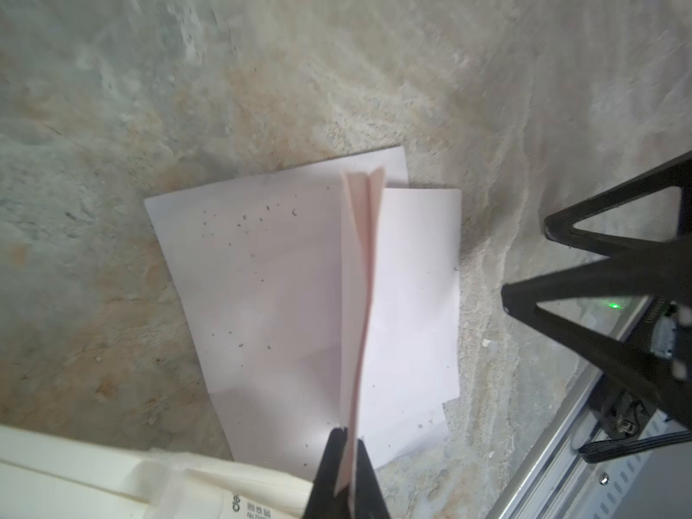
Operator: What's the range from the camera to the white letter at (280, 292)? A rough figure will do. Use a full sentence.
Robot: Along the camera's viewing axis, the white letter at (280, 292) is 0.14 metres out.
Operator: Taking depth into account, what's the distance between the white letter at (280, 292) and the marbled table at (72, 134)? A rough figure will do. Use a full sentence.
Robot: The marbled table at (72, 134) lies at a distance from the white letter at (280, 292) of about 0.10 metres.
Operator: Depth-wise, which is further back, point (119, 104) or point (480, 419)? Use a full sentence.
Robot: From the camera's viewpoint, the farther of point (119, 104) and point (480, 419) is point (480, 419).
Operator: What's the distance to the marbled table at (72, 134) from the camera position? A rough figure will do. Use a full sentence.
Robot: The range from the camera to the marbled table at (72, 134) is 0.11 metres.
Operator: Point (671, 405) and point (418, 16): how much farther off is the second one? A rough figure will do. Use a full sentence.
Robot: The additional distance from the camera to point (418, 16), beyond point (671, 405), is 0.05 metres.
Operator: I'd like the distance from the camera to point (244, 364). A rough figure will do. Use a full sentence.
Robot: The estimated depth of point (244, 364) from the camera is 0.14 metres.
